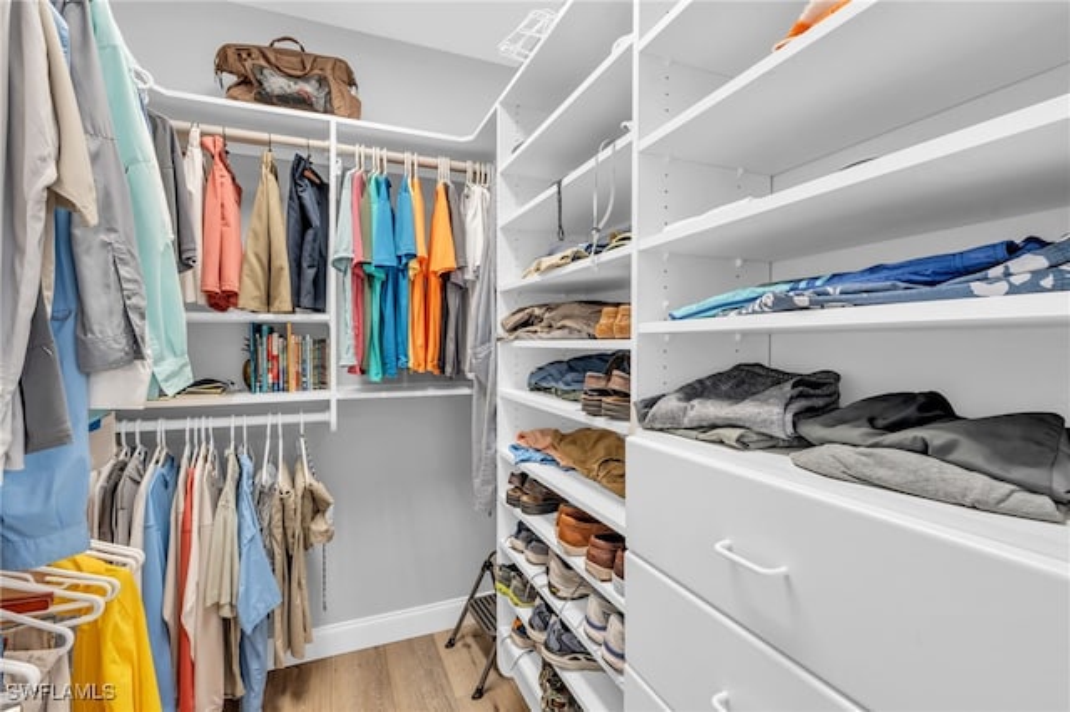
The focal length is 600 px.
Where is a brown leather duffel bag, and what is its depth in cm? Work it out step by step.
Location: (290, 77)
Edge pixels: (216, 61), (360, 101)
Size in the image = √((360 - 216)² + (101 - 61)²) = 149 px
Physical size ≈ 51.6 cm
Distance = focal length × physical size / size in the image = 600 × 51.6 / 149 = 207.8 cm
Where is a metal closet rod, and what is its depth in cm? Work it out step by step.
Location: (315, 144)
Edge pixels: (171, 124), (489, 164)
Size in the image = √((489 - 171)² + (164 - 124)²) = 321 px
Physical size ≈ 109.1 cm
Distance = focal length × physical size / size in the image = 600 × 109.1 / 321 = 203.9 cm
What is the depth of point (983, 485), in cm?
86.0
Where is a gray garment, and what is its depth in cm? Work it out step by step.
Location: (485, 381)
Edge pixels: (482, 512), (489, 201)
Size in the image = √((489 - 482)² + (512 - 201)²) = 311 px
Physical size ≈ 111.3 cm
Distance = focal length × physical size / size in the image = 600 × 111.3 / 311 = 214.7 cm
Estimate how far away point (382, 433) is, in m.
2.458
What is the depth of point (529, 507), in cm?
188.2
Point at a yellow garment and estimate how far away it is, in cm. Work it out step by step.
Location: (418, 286)
Edge pixels: (417, 176), (418, 371)
Size in the image = √((418 - 417)² + (371 - 176)²) = 195 px
Physical size ≈ 70.8 cm
Distance = focal length × physical size / size in the image = 600 × 70.8 / 195 = 217.8 cm
